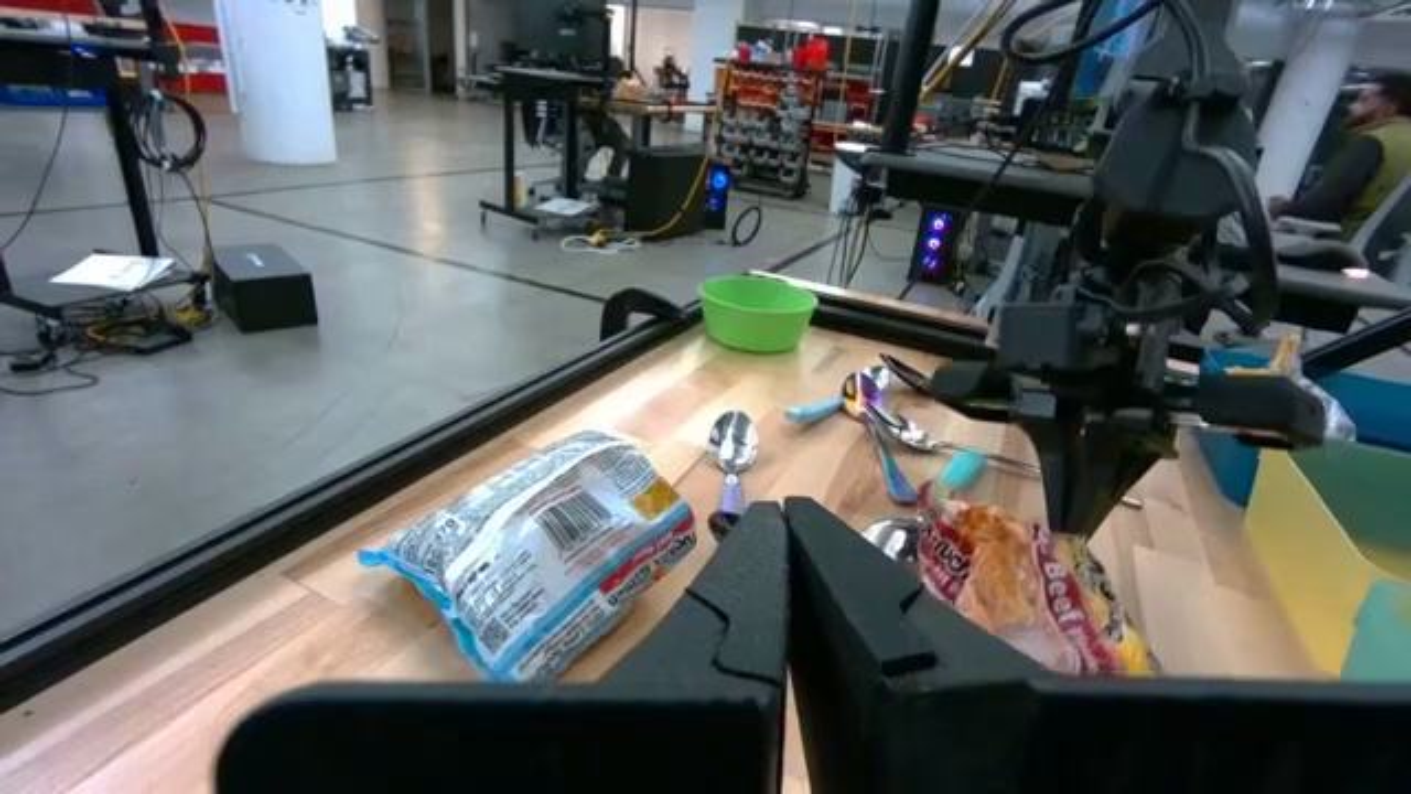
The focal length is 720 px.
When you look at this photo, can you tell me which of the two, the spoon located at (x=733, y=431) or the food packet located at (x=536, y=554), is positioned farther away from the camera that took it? The spoon.
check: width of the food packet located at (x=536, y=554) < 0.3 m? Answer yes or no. Yes.
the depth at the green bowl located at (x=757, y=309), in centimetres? 69.4 cm.
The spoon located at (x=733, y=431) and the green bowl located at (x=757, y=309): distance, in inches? 8.7 in.
